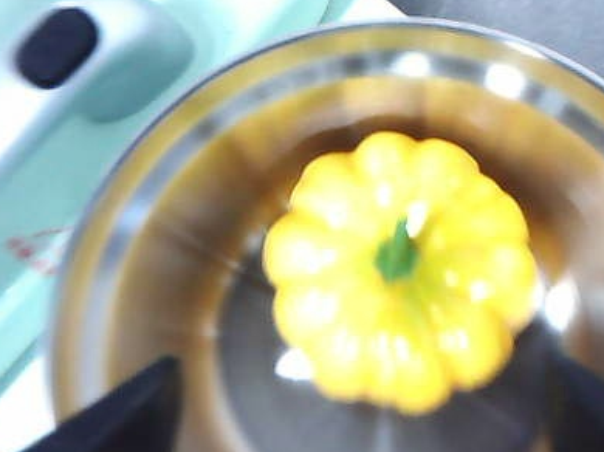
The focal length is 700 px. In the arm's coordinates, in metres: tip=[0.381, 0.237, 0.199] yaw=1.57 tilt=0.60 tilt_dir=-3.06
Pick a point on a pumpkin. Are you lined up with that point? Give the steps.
Pumpkin: at (403, 268)
Where the gripper would land if it went straight down: (373, 375)
Offset right in the picture ≈ 0.008 m
Offset up in the picture ≈ 0.028 m
Picture right, in the arm's axes = (cos(yaw), sin(yaw)) = (cos(1.57), sin(1.57)) = (0.001, 1.000)
Picture up, in the arm's axes = (-sin(yaw), cos(yaw)) = (-1.000, 0.001)
Move = offset right × picture right + offset up × picture up = 0.008 × (0.001, 1.000) + 0.028 × (-1.000, 0.001) = (-0.028, 0.008) m
Goal = tip + move = (0.381, 0.237) + (-0.028, 0.008) = (0.353, 0.245) m
Distance to move = √((-0.028)² + 0.008²) = 0.029 m
Lined up (within 0.02 m)? 0.029 ≥ 0.02, so no
